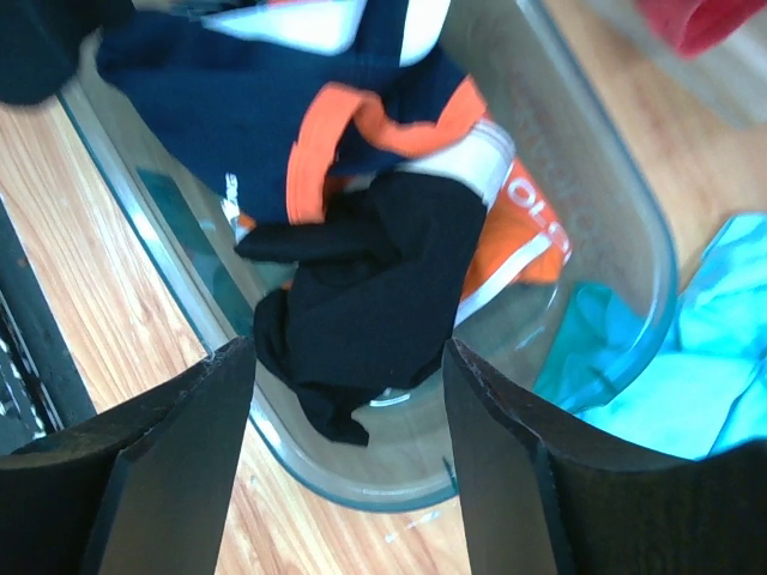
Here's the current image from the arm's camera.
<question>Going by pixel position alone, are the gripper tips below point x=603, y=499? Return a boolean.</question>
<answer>False</answer>
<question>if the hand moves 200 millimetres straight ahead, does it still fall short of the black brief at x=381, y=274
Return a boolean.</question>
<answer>False</answer>
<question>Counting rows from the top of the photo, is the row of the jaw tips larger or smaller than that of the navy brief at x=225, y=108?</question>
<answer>Larger</answer>
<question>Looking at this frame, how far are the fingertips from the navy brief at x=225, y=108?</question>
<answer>Around 159 millimetres</answer>
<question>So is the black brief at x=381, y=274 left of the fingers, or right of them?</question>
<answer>Right</answer>
